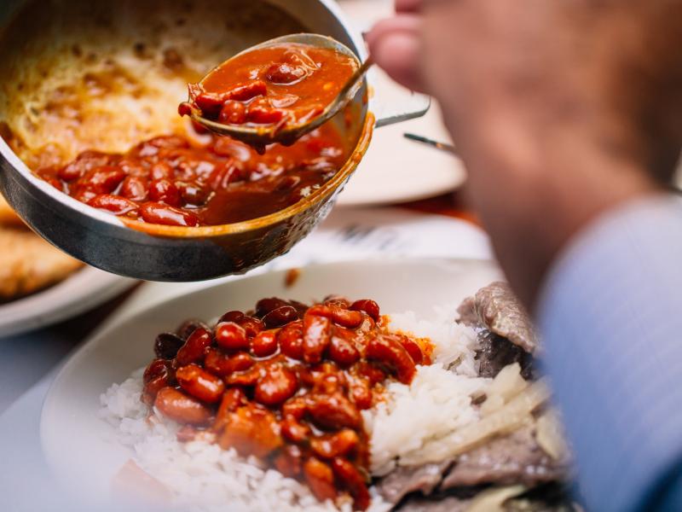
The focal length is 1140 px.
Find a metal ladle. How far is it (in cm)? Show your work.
Pixel: (304, 125)
Endpoints: (219, 134), (369, 59)
Apparent size = sqrt((369 - 219)**2 + (134 - 59)**2) = 168 px
Actual size ~ 6.6 cm
Distance from the camera = focal length * actual size / apparent size = 1140 * 6.6 / 168 = 44.8 cm
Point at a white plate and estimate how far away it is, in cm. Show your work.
Pixel: (139, 331)
Endpoints: (40, 427), (490, 263)
Apparent size = sqrt((490 - 40)**2 + (427 - 263)**2) = 479 px
Actual size ~ 22.9 cm
Distance from the camera = focal length * actual size / apparent size = 1140 * 22.9 / 479 = 54.5 cm
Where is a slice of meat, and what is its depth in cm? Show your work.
Pixel: (505, 462)
Endpoints: (444, 478), (567, 461)
Apparent size = sqrt((567 - 444)**2 + (478 - 461)**2) = 124 px
Actual size ~ 4.6 cm
Distance from the camera = focal length * actual size / apparent size = 1140 * 4.6 / 124 = 42.3 cm
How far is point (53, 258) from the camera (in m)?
0.590
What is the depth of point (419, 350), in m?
0.485
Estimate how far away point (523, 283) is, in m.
0.351
